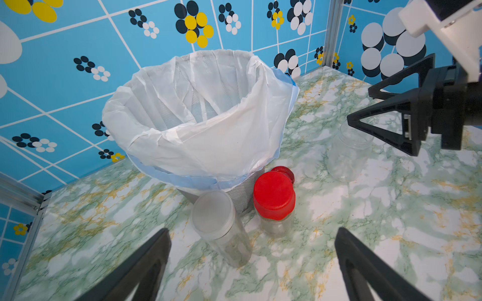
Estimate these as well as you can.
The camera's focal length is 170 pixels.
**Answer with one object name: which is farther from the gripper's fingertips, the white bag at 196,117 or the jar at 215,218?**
white bag

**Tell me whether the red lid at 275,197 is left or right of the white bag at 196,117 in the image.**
right

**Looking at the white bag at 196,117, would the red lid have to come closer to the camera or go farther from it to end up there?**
farther

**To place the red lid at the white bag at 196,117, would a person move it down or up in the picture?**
up

